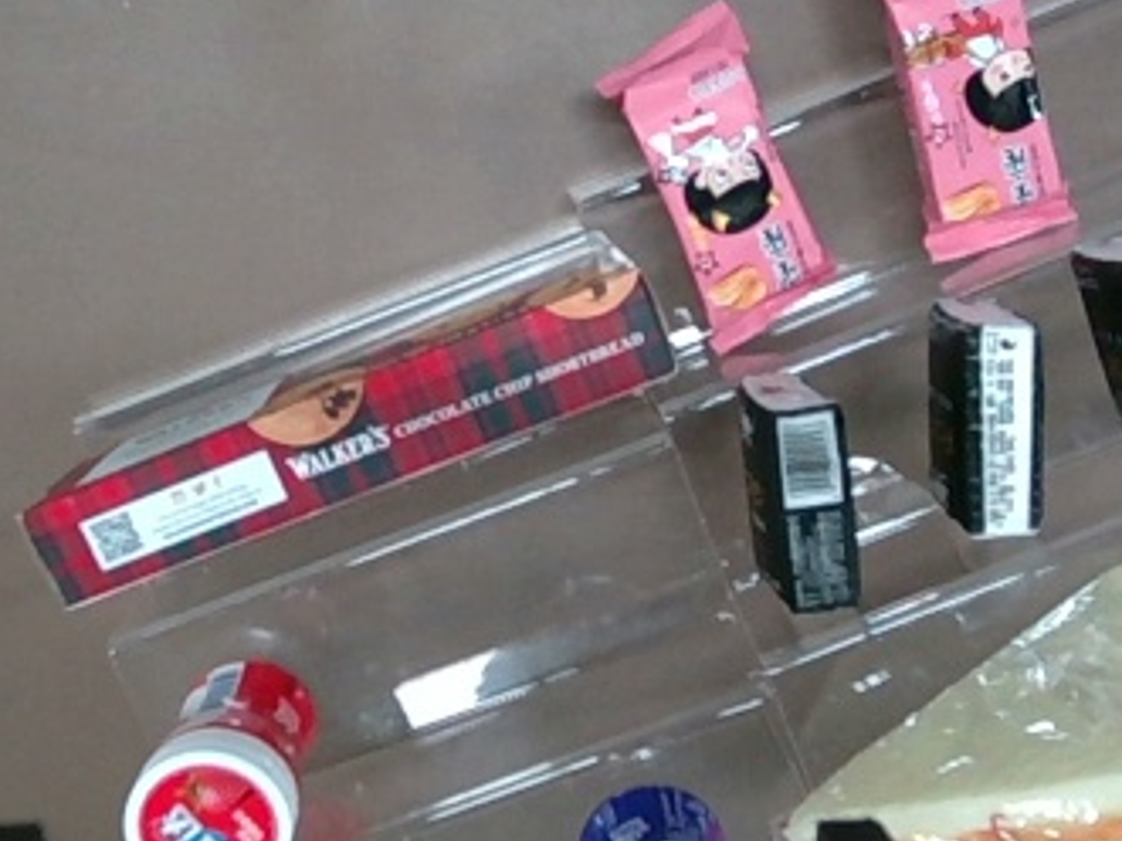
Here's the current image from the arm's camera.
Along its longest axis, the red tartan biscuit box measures twenty-four centimetres.
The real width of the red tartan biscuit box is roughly four centimetres.
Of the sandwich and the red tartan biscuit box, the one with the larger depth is the red tartan biscuit box.
